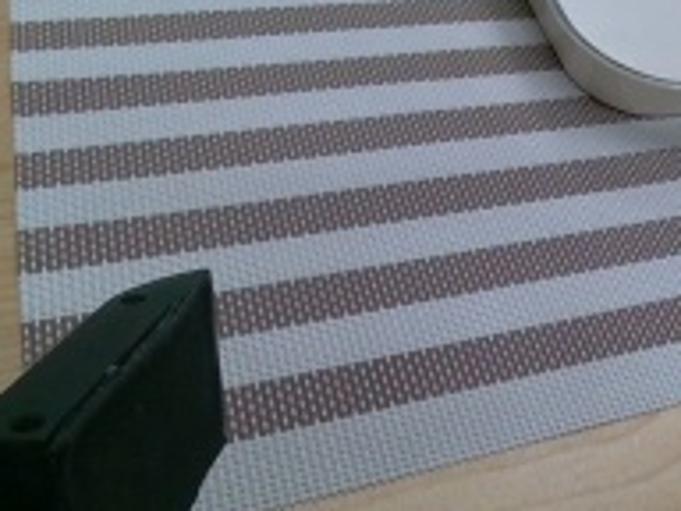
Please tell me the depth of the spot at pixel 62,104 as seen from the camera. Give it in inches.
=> I'd estimate 7.8 inches.
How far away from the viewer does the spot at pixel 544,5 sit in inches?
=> 8.3 inches or so.
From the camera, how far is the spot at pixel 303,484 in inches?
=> Somewhere near 5.9 inches.
